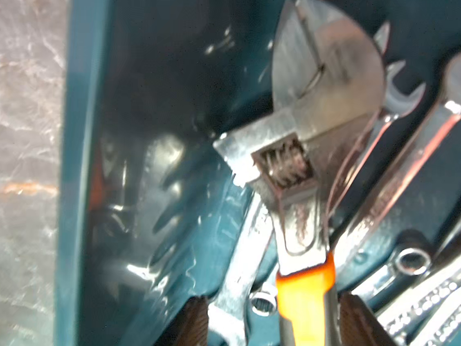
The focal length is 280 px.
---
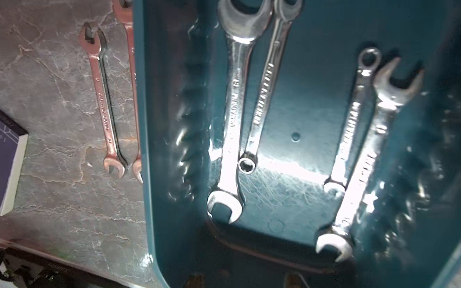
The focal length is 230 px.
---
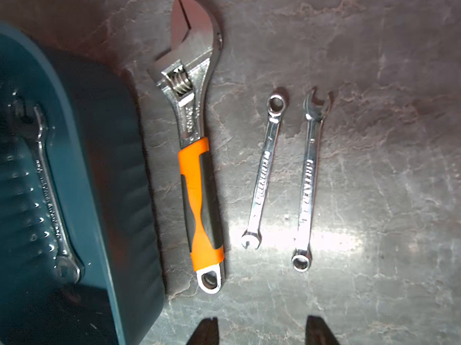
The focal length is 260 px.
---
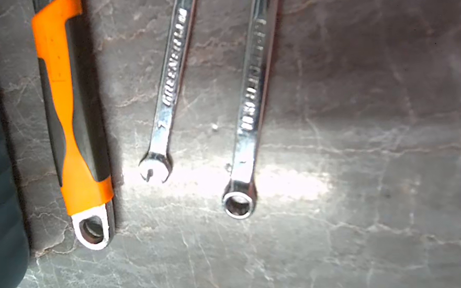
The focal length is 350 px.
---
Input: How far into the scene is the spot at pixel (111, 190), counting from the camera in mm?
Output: 169
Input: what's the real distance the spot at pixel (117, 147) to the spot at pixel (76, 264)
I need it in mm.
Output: 85
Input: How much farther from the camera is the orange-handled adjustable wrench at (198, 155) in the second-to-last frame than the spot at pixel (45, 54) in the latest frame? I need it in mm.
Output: 45
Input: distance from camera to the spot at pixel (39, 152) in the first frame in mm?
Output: 146
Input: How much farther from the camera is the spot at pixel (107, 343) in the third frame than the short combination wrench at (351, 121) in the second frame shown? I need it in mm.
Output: 87
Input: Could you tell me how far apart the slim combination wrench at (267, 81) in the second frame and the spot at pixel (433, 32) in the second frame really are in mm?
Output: 94
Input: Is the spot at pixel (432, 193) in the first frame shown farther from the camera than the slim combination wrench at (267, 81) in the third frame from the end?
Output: No.
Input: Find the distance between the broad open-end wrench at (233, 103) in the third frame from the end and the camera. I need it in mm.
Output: 175
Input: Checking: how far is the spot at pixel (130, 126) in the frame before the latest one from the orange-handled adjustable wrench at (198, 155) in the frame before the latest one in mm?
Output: 56
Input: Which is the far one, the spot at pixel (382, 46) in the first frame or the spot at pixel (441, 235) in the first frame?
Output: spot at pixel (441, 235) in the first frame
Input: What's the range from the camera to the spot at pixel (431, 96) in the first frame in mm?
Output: 83
